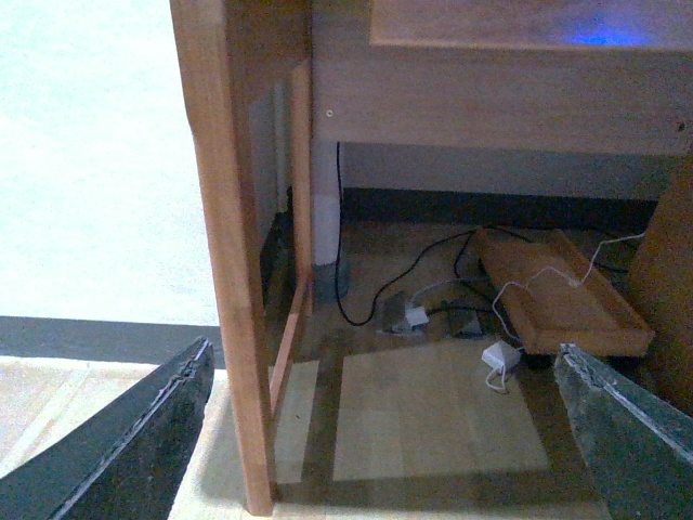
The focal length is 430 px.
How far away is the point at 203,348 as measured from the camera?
0.095m

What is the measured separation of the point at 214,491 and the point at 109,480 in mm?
737

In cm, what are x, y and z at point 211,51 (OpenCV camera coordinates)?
(-9.5, -15.2, 30.3)

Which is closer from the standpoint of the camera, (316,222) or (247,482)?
(247,482)

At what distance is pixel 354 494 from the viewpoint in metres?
0.677

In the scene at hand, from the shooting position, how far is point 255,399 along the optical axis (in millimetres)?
501

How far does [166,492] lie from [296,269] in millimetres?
872

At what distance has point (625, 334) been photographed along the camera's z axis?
2.706 feet

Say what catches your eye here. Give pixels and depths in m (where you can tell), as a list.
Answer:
- low wheeled wooden stand (563, 294)
- desk leg (233, 270): 0.403 m

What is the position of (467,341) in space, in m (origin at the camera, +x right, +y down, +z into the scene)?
(0.285, 0.178, 1.016)

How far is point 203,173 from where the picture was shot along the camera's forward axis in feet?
1.138

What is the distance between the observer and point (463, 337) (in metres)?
1.038

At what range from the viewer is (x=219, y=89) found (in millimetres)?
315

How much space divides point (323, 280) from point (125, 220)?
17.80 inches

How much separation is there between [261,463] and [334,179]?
1.787 ft

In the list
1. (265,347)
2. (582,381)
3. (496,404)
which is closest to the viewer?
(582,381)

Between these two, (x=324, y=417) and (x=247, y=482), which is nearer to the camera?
(x=247, y=482)

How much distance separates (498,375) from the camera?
36.22 inches
